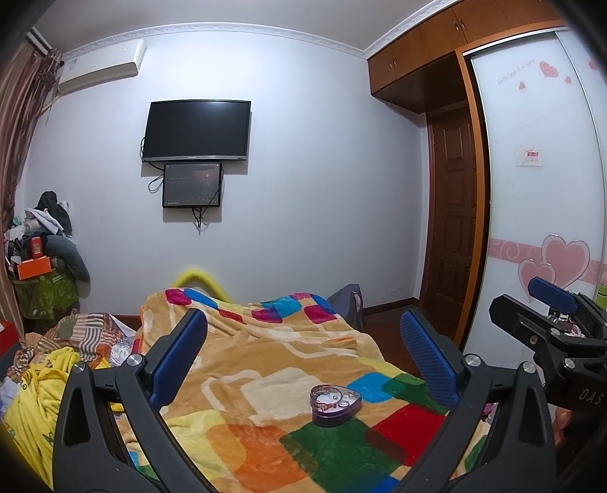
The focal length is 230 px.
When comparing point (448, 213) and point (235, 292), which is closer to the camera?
point (235, 292)

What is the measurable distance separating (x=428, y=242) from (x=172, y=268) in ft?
7.395

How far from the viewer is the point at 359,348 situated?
0.712 metres

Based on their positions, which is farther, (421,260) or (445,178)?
(421,260)

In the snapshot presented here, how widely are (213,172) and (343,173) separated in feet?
3.221

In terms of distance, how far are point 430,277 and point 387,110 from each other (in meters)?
1.672

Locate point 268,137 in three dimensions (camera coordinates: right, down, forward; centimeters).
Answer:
(-25.3, -76.3, 153.1)

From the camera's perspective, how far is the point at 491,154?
878 mm

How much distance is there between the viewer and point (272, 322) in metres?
0.906

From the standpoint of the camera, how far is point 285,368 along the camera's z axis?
1.628ft

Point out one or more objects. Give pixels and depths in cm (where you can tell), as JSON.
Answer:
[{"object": "purple heart-shaped tin", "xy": [335, 404], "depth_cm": 36.3}, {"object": "yellow cloth", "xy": [41, 382]}, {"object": "patchwork blanket", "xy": [266, 352], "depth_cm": 53.5}, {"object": "wooden door", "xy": [452, 227], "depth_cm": 180.4}]

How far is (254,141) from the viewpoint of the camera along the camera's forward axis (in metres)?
1.503

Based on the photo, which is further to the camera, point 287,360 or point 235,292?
point 235,292

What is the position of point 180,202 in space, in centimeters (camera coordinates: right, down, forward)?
(-78.4, -26.5, 132.0)

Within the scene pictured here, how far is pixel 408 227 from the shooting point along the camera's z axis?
2104mm

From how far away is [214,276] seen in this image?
1.539 m

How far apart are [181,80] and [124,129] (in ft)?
1.807

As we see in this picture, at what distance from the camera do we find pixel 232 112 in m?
1.340
